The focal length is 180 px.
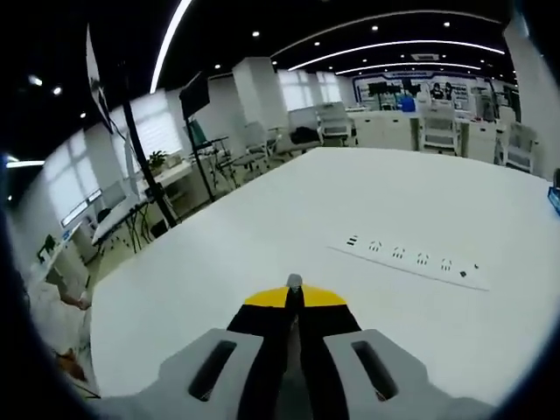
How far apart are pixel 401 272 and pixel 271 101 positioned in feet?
15.04

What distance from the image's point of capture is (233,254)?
34.6 cm

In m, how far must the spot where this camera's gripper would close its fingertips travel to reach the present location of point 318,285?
0.13

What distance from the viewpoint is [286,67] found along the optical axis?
4625mm

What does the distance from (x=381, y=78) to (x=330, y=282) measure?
7272mm

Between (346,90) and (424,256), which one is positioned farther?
(346,90)

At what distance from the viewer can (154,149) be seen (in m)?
3.38

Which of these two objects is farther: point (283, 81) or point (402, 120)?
point (283, 81)

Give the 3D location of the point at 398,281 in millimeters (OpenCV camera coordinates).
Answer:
(148, 104, 206)

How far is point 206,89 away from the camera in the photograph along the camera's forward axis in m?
1.27

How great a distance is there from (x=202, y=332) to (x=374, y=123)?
2.64 meters

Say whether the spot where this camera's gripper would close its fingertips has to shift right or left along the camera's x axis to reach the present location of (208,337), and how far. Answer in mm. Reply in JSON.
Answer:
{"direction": "left", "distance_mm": 42}

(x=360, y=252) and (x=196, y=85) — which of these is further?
(x=196, y=85)

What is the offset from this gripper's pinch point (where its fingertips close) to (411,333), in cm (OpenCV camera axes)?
(12.6, 9.0, 0.8)

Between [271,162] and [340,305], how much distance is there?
387.3 cm

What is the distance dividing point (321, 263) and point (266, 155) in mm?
2976

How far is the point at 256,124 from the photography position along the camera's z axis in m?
3.15

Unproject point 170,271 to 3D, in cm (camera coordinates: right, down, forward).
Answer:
(-26.3, 14.8, 32.9)

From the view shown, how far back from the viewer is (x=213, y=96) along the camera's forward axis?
3918mm

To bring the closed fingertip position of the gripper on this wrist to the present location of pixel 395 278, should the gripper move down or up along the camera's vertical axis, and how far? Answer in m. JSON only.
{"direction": "down", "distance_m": 0.047}

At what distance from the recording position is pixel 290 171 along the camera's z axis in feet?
2.30

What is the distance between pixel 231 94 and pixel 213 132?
1.19 meters

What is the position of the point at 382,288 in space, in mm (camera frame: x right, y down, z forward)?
(124, 111, 206)

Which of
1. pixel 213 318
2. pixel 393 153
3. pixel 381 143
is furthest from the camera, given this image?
pixel 381 143

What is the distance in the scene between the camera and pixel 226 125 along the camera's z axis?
14.028 ft

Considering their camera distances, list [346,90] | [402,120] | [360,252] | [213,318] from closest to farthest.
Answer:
[213,318]
[360,252]
[402,120]
[346,90]

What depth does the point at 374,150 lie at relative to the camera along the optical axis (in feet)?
2.40
